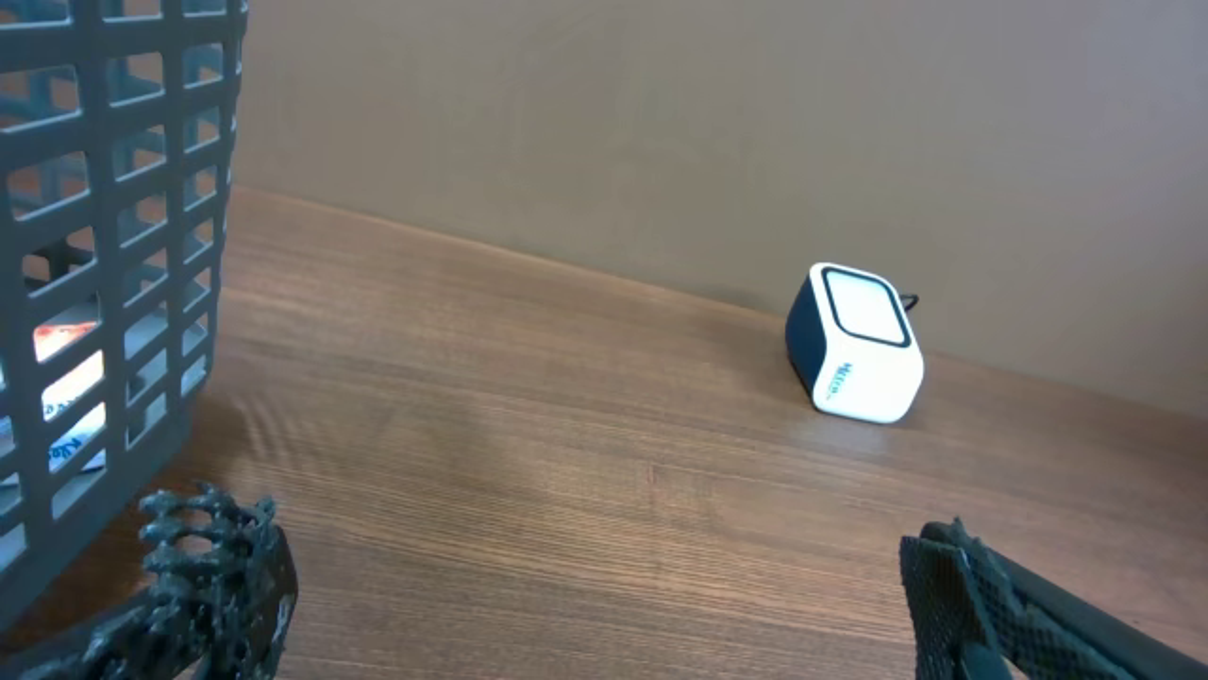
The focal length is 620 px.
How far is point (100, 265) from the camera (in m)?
0.192
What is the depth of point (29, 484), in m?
0.183
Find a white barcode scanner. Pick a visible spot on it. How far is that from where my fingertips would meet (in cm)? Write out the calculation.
Where the fingertips would meet: at (599, 558), depth ≈ 9.5 cm
White barcode scanner: at (854, 348), depth ≈ 48.5 cm
Forward = object depth - fingertip depth = 48.5 - 9.5 = 39.0 cm
Right of the fingertips ≈ 19.8 cm
Down from the fingertips ≈ -2.8 cm
Total distance = √(forward² + right² + down²) = √(39.0² + 19.8² + (-2.8)²) = 43.8 cm
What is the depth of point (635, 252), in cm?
63.0
